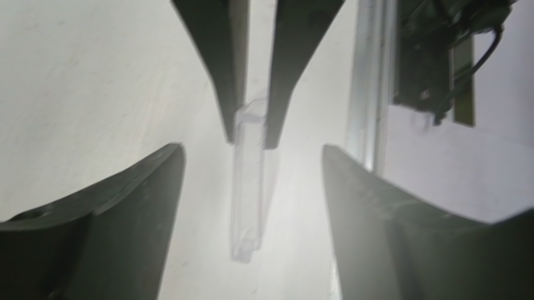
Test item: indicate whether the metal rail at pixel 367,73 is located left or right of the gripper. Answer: Right
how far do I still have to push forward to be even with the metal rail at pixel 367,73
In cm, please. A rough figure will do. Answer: Roughly 22 centimeters
